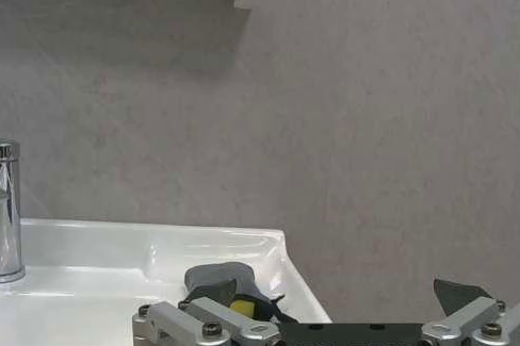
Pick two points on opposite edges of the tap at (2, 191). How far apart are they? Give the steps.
Actual size ≈ 19.5 cm
Edges: (2, 139), (2, 282)
Size in pixels = 282 - 139 = 143 px
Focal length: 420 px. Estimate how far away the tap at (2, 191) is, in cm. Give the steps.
Depth = focal length * actual size / size in pixels = 420 * 19.5 / 143 = 57.3 cm
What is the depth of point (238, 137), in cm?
70.7
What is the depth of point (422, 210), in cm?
82.8
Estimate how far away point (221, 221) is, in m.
0.721
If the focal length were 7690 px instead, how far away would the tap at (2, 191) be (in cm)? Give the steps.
Depth = focal length * actual size / size in pixels = 7690 * 19.5 / 143 = 1048.6 cm
